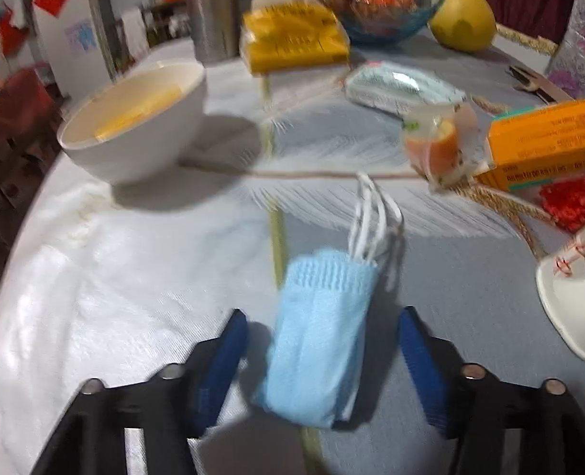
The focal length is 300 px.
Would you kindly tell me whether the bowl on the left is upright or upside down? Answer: The bowl is upright.
Along the camera's depth axis, how much farther is the fruit bowl at (371, 5) than the spot at (396, 86) (centimeters)? Leave out the unit. Answer: 8.4
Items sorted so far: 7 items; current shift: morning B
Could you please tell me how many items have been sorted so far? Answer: 7 items
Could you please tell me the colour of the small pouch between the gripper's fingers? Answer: Light blue
need distance the spot at (396, 86) to the fruit bowl at (371, 5)
I need it in centimeters. Leave out the unit. Answer: 20.0
Along the viewing direction, how far away is the spot at (462, 18) (centimeters)? Leave out the unit. Answer: 30.9
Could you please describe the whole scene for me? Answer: A cluttered table is seen from behind two dark gripper fingers, with a small cloth-like pouch with a pale cord lying between them. A bowl sits to the left, and various colourful packets and other items are spread along the back and right side. The tabletop is a pale, greyish surface with a thin line running across it.
